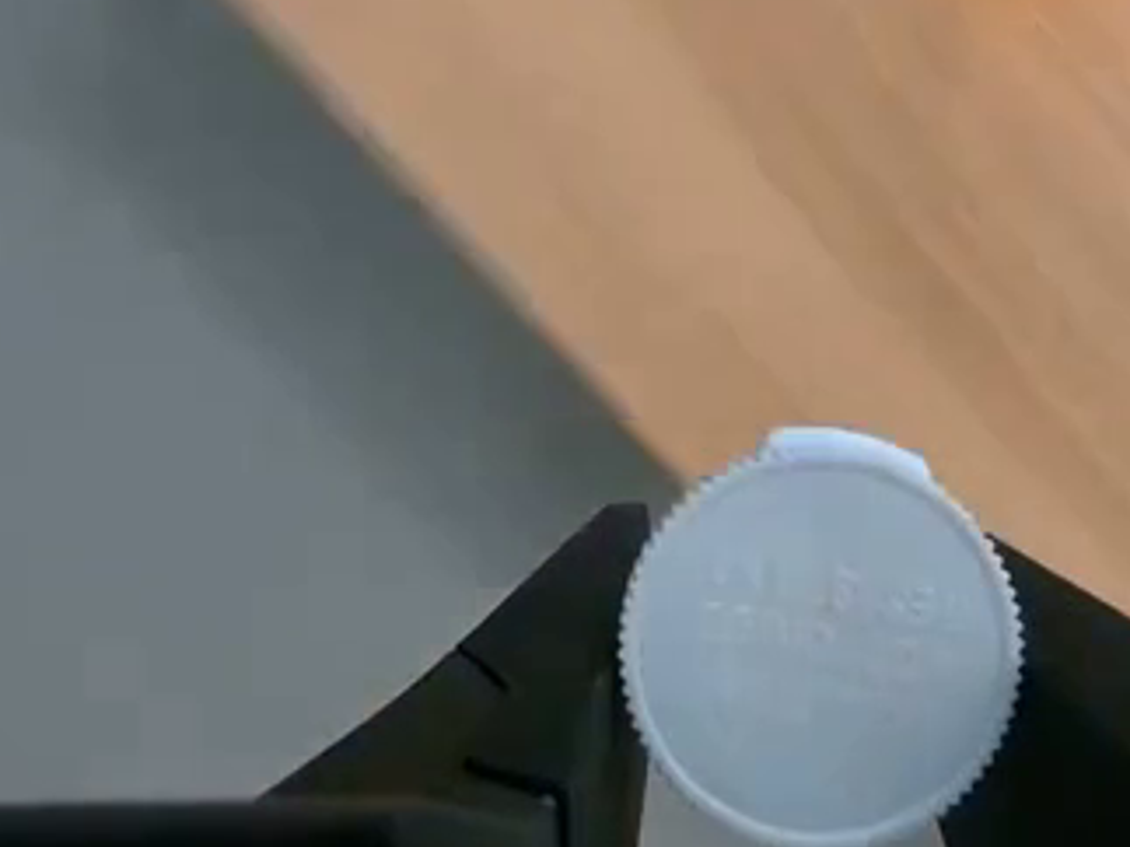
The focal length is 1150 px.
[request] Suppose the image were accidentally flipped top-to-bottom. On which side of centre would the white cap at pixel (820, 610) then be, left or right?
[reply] right
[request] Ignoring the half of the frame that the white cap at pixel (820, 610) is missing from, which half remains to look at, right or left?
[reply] right
